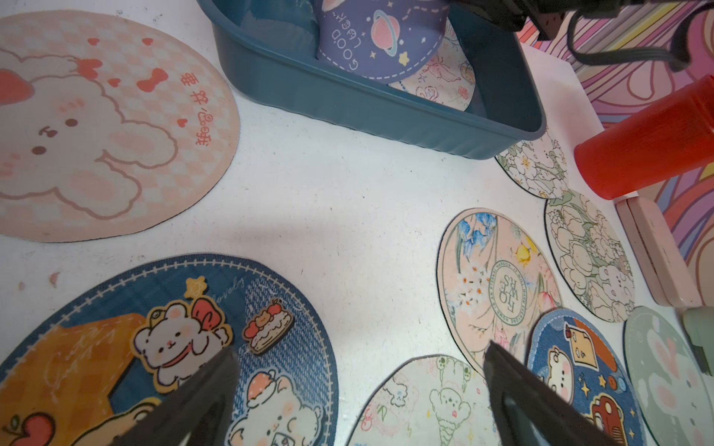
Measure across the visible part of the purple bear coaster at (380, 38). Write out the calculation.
True size ≈ 13.4 cm
Opposite edges: (320, 41), (441, 41)
Apparent size = 441 - 320 = 121 px
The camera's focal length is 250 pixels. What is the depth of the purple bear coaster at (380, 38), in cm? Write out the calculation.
Distance from the camera = focal length × true size / apparent size = 250 × 13.4 / 121 = 27.7 cm
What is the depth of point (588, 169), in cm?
41.7
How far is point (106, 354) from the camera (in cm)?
13.9
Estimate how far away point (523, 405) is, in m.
0.074
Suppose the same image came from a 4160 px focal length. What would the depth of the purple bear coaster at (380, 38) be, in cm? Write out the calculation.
Distance from the camera = focal length × true size / apparent size = 4160 × 13.4 / 121 = 460.7 cm
